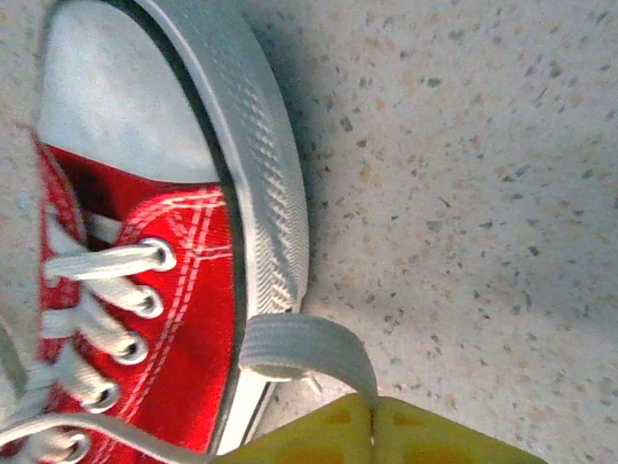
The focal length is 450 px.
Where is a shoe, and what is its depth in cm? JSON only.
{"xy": [174, 222], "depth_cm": 11.4}
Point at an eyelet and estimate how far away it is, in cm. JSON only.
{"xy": [80, 438], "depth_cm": 12.3}
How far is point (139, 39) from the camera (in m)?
0.103
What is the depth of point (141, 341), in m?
0.127
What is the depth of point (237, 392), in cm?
13.1
